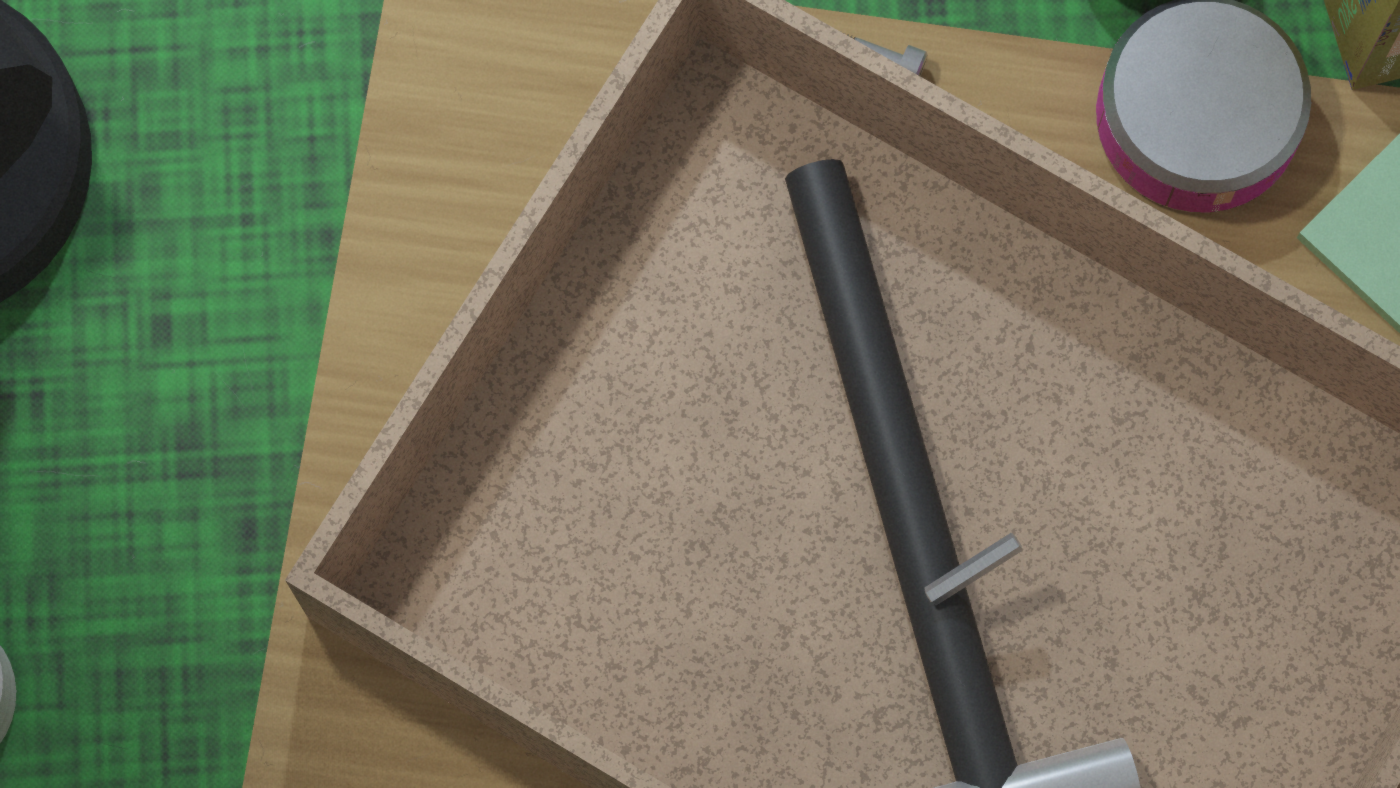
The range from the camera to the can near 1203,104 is 4.6 ft.
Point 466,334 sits 4.4 ft from the camera.
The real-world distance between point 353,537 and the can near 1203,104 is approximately 1.3 ft.
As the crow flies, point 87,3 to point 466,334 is 0.8 ft.
